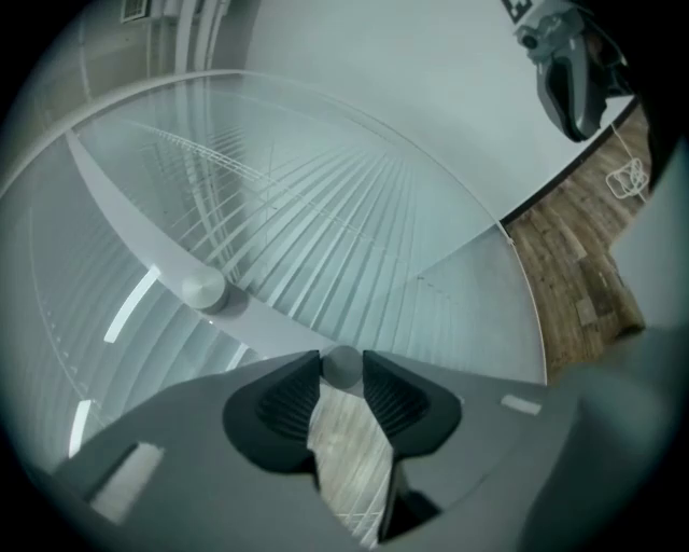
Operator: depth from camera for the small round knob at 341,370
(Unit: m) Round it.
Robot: 0.10
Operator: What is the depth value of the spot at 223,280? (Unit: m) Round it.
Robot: 0.09
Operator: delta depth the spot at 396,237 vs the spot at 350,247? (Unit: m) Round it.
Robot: 0.05
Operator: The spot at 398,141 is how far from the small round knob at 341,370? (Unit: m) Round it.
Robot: 0.91
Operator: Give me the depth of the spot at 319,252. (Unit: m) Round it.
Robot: 0.19
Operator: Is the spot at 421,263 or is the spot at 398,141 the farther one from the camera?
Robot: spot at 398,141
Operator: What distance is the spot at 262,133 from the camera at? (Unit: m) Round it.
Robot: 0.26
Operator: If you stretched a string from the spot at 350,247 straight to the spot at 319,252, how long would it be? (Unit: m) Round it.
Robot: 0.05
